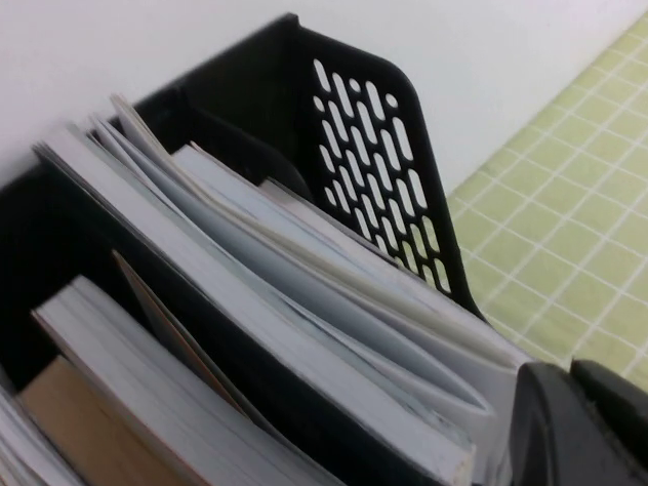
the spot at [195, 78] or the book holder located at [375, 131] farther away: book holder located at [375, 131]
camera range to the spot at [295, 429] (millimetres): 182
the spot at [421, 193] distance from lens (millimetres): 407
